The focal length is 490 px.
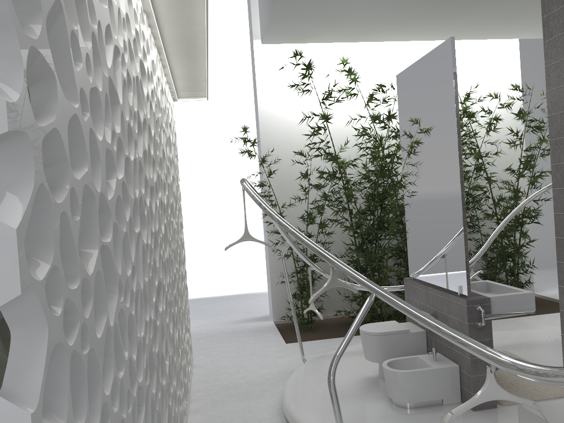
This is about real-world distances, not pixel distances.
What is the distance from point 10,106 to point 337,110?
285 inches

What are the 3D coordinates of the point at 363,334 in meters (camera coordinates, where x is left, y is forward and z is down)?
(-0.75, 4.47, 1.12)

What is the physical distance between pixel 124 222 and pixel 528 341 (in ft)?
16.3

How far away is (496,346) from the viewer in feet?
17.0

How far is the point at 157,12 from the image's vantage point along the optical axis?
3.27m

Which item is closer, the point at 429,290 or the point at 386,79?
the point at 429,290

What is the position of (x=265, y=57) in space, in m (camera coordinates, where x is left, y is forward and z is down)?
(0.26, 7.58, -2.40)

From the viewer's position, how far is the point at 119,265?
5.47 ft

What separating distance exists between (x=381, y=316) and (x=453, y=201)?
3.42m

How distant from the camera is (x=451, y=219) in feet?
12.8

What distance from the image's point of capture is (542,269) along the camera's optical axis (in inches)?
419

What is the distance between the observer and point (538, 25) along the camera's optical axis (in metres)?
6.65

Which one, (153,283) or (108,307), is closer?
(108,307)

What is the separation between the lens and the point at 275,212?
11.9ft

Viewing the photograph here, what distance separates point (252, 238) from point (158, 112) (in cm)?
142

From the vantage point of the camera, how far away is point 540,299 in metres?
8.00

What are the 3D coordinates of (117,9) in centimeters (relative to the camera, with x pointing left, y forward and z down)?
(67, 198, -82)

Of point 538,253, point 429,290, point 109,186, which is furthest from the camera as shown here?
point 538,253

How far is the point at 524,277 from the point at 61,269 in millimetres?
8625

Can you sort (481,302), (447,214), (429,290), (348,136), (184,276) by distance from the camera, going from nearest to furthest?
(481,302)
(447,214)
(429,290)
(184,276)
(348,136)

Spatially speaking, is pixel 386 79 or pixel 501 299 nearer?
pixel 501 299

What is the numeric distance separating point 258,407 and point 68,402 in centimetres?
371

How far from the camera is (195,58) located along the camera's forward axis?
4.34m
